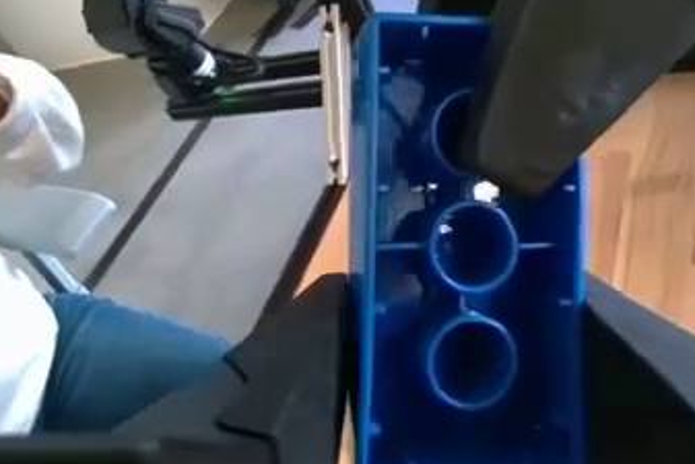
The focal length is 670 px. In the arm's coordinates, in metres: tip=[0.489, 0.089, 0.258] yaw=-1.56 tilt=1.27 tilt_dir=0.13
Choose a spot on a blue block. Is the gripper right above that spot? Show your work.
Blue block: pixel (469, 283)
Going straight down, the gripper lands at: (453, 297)
Gap right in the picture ≈ 0.005 m
Gap up in the picture ≈ -0.009 m (measured in the arm's xy plane; from this camera angle, the point appears above the landing spot)
Picture right, in the arm's axes = (cos(yaw), sin(yaw)) = (cos(-1.56), sin(-1.56)) = (0.011, -1.000)
Picture up, in the arm's axes = (-sin(yaw), cos(yaw)) = (1.000, 0.011)
Move = gap right × picture right + gap up × picture up = 0.005 × (0.011, -1.000) + (-0.009) × (1.000, 0.011) = (-0.009, -0.005) m
New position = tip + move = (0.489, 0.089) + (-0.009, -0.005) = (0.480, 0.084) m
Length of the move = √((-0.009)² + (-0.005)²) = 0.010 m
Lined up (within 0.02 m)? 0.010 < 0.02, so yes
